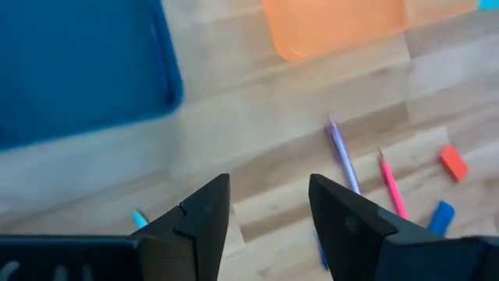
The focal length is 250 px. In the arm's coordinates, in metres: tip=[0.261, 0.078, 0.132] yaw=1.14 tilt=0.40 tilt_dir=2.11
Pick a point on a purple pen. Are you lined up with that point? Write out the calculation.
Purple pen: at (335, 133)
Spot straight below the gripper: (227, 158)
Offset right in the picture ≈ 0.119 m
Offset up in the picture ≈ 0.024 m
Picture right, in the arm's axes = (cos(yaw), sin(yaw)) = (cos(1.14), sin(1.14)) = (0.418, 0.909)
Picture up, in the arm's axes = (-sin(yaw), cos(yaw)) = (-0.909, 0.418)
Move = offset right × picture right + offset up × picture up = 0.119 × (0.418, 0.909) + 0.024 × (-0.909, 0.418) = (0.028, 0.118) m
New position = tip + move = (0.261, 0.078) + (0.028, 0.118) = (0.289, 0.196) m
Distance to move = √(0.028² + 0.118²) = 0.121 m
Lined up (within 0.02 m)? 0.121 ≥ 0.02, so no
